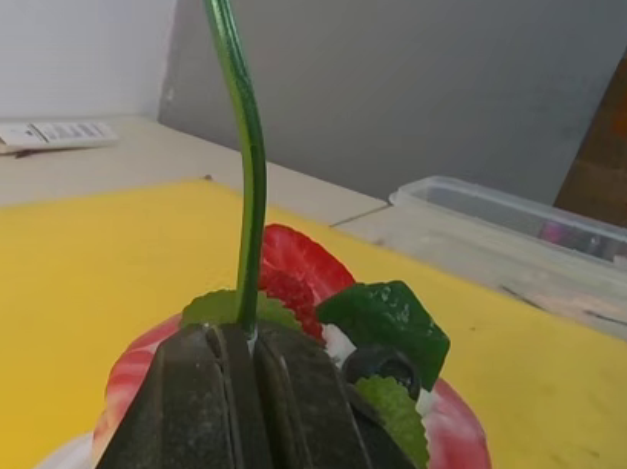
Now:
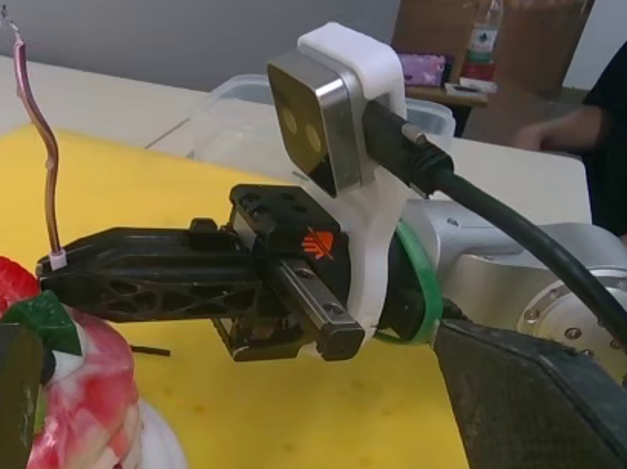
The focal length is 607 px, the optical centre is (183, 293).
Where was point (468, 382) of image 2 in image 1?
on the gripper
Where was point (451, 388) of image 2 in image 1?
on the gripper
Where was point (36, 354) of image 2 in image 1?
on the gripper
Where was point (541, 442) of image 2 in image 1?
on the gripper
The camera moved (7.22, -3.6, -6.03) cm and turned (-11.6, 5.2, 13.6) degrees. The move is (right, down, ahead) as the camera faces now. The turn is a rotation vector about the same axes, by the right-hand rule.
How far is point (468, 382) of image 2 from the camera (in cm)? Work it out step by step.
Match in image 1: it moves with the camera, so can't triangulate
Estimated depth ≈ 8.9 cm
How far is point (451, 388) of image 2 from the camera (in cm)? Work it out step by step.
Match in image 1: it moves with the camera, so can't triangulate
Estimated depth ≈ 9.5 cm
